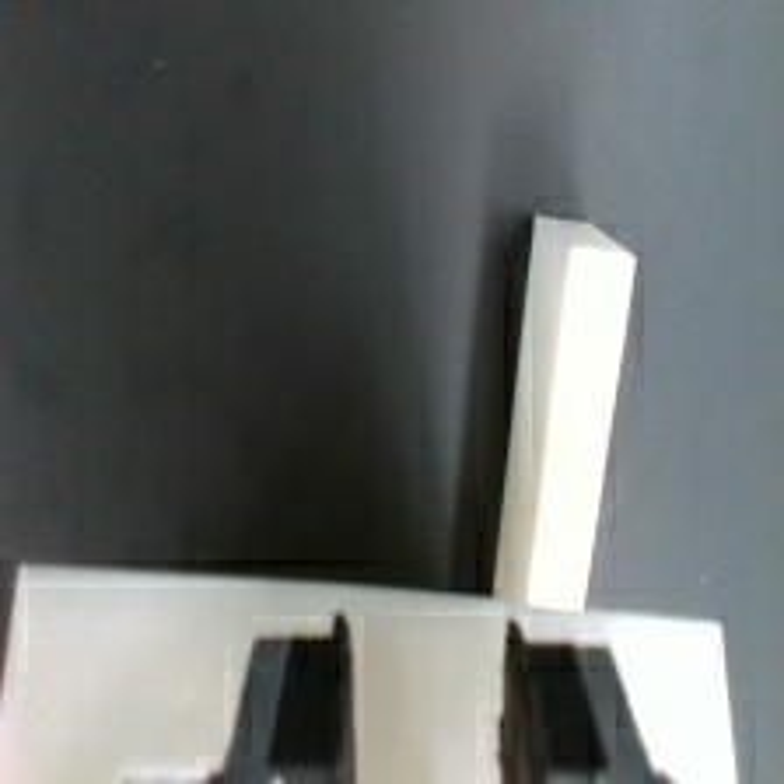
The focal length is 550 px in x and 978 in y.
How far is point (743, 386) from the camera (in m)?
0.216
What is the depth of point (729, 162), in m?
0.197
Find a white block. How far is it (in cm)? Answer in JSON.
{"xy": [579, 295], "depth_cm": 16.7}
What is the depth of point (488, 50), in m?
0.178
